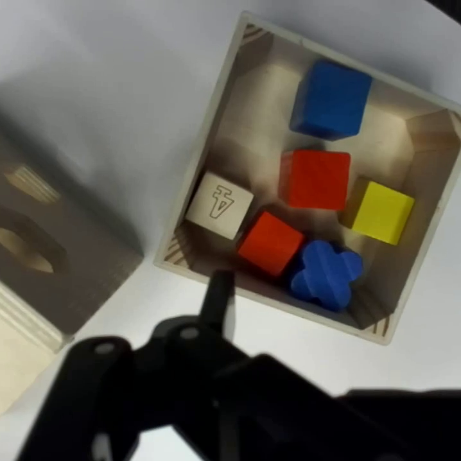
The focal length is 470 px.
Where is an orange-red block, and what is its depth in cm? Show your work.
Location: (320, 181)
Edge pixels: (312, 208), (316, 150)
Apparent span = sqrt((316 - 312)^2 + (208 - 150)^2) = 58 px
Actual span: about 2.9 cm
Distance from the camera = focal length * actual span / apparent span = 470 * 2.9 / 58 = 23.5 cm
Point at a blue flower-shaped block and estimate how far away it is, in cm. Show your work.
Location: (327, 277)
Edge pixels: (296, 263), (350, 285)
Apparent span = sqrt((350 - 296)^2 + (285 - 263)^2) = 58 px
Actual span: about 3.3 cm
Distance from the camera = focal length * actual span / apparent span = 470 * 3.3 / 58 = 26.7 cm
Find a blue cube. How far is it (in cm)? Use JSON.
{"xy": [333, 99], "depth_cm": 23.7}
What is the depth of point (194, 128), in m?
0.292
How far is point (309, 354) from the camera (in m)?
0.320
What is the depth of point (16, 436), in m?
0.312
